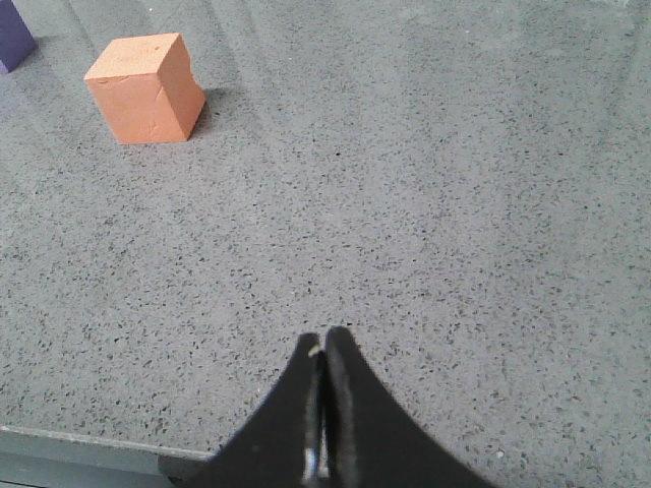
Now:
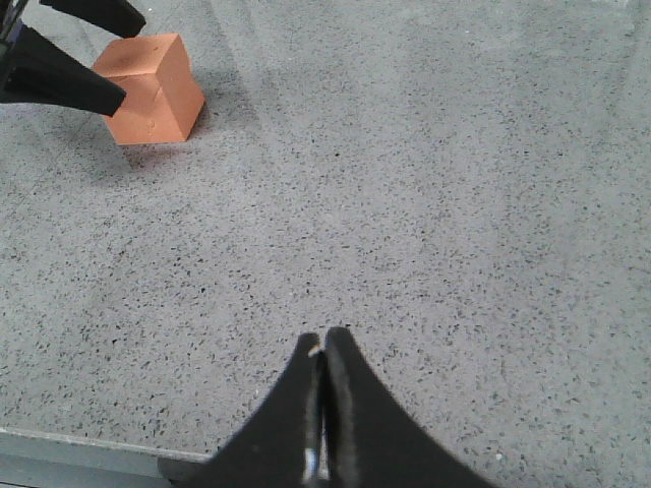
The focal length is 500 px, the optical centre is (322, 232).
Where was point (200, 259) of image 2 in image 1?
[202, 258]
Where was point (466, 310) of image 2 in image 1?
[467, 309]
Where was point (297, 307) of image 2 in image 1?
[298, 306]
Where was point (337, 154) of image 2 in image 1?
[338, 153]
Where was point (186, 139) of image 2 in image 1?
[187, 139]
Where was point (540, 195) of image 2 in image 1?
[541, 195]
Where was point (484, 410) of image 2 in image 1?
[485, 408]
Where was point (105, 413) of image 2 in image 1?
[107, 411]
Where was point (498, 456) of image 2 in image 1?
[500, 454]
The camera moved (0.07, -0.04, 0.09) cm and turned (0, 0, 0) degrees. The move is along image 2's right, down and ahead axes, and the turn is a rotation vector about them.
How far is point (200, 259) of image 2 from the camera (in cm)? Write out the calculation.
In image 1: (202, 258)
Lens distortion: small
Without the rotation = (202, 258) rotated by (0, 0, 0) degrees = (202, 258)
Shift in x = 202 - 200 = 2 px, too small to triangulate
Depth by eye ≈ 31.6 cm
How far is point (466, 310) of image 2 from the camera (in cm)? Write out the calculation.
In image 1: (467, 309)
Lens distortion: small
Without the rotation = (467, 309) rotated by (0, 0, 0) degrees = (467, 309)
Shift in x = 467 - 466 = 1 px, too small to triangulate
Depth by eye ≈ 26.1 cm
